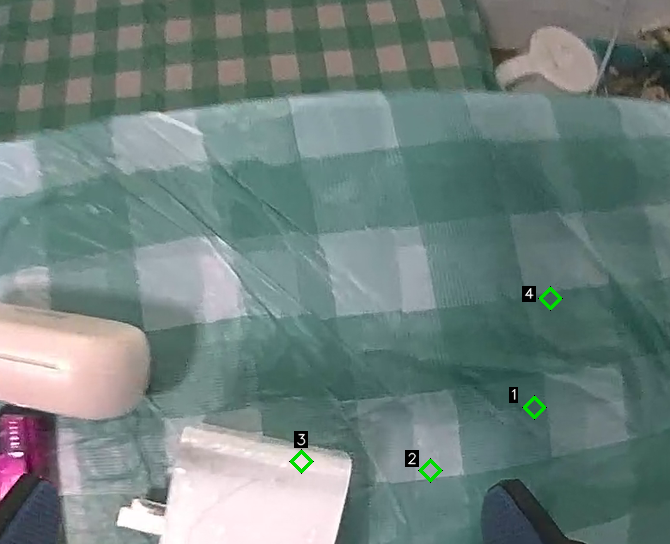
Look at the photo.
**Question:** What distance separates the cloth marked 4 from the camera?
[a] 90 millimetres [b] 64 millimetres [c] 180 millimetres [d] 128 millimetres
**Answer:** c

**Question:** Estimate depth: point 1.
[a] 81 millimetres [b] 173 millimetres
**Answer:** b

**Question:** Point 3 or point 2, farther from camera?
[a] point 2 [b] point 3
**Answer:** a

